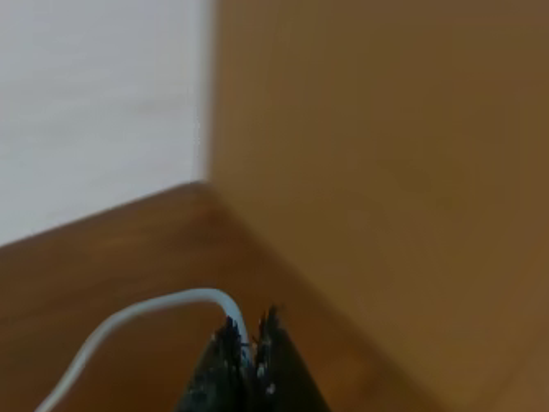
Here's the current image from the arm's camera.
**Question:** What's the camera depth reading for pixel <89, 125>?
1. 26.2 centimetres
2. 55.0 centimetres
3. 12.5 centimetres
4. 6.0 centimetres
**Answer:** 2.

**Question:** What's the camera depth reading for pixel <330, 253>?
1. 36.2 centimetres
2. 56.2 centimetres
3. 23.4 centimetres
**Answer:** 2.

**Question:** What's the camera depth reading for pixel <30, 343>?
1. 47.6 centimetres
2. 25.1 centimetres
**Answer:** 1.

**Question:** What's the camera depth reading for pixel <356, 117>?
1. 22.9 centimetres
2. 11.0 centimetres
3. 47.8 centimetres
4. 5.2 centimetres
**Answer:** 3.

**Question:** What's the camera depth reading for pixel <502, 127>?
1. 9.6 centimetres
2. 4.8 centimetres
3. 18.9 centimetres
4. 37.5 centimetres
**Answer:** 4.

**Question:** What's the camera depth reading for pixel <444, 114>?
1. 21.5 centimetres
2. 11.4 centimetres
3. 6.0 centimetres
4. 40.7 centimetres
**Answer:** 4.

